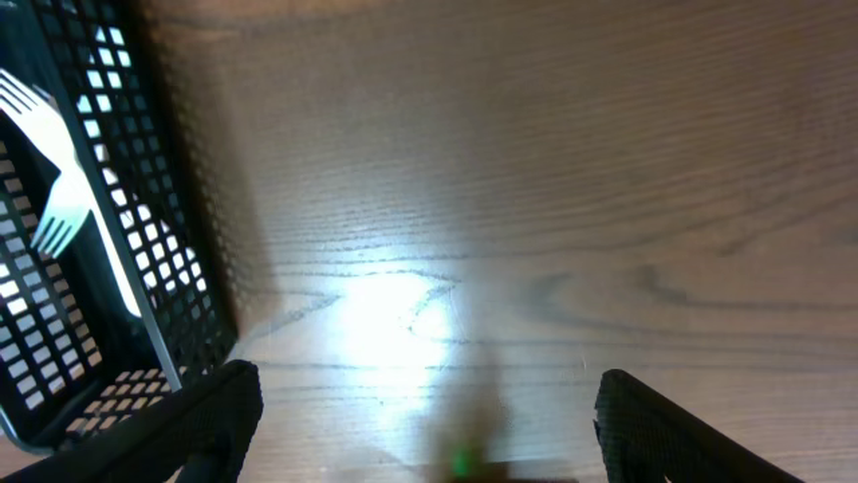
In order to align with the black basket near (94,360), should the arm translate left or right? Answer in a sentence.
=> For the black basket near (94,360), it's left.
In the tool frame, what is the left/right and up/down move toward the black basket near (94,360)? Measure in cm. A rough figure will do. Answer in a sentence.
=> It's 25 cm to the left and 15 cm down in the gripper's frame.
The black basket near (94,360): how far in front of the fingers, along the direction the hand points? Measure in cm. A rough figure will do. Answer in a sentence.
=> That'd be 18 cm.
